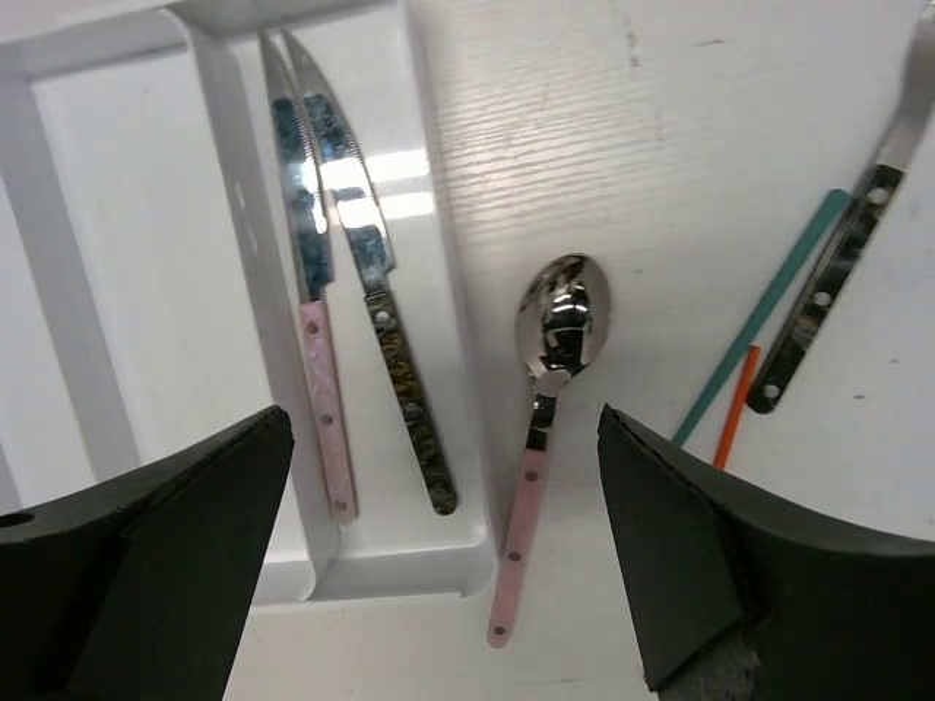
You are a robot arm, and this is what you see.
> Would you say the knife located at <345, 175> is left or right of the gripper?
left
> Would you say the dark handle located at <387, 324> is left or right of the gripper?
left
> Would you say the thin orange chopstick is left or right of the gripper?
right
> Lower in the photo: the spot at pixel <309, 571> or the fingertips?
the spot at pixel <309, 571>
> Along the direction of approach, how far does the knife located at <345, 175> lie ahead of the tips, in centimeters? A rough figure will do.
15
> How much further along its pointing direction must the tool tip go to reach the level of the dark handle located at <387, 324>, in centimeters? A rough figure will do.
10
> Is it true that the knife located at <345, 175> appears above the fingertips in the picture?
yep
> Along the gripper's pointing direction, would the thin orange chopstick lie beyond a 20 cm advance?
nope
